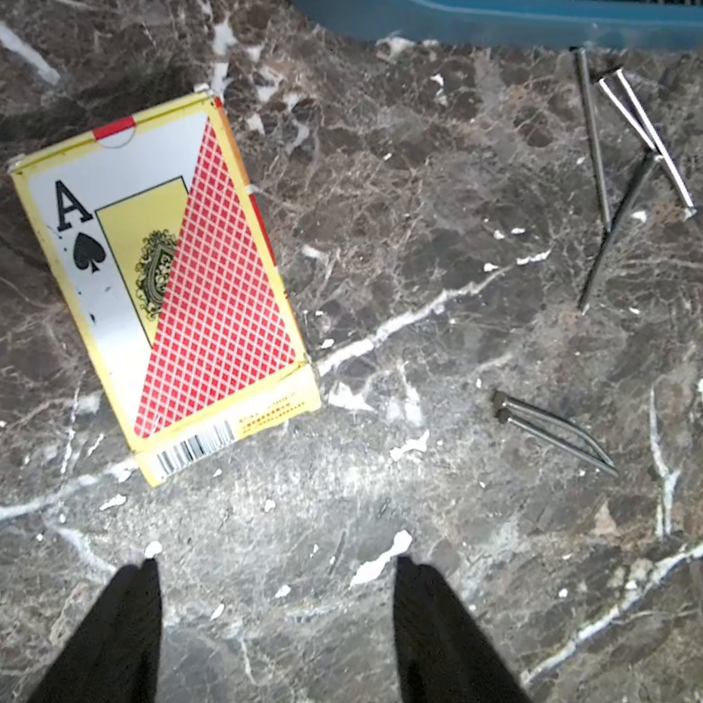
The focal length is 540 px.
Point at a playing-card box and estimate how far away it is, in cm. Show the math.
Position in the image: (140, 205)
Edge pixels: (110, 124), (227, 444)
Apparent span = √((227 − 110)² + (444 − 124)²) = 341 px
Real span ≈ 10.3 cm
Distance = focal length × real span ÷ apparent span = 540 × 10.3 ÷ 341 = 16.3 cm
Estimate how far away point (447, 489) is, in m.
0.228
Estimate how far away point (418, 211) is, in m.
0.215
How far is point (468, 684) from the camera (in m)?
0.066
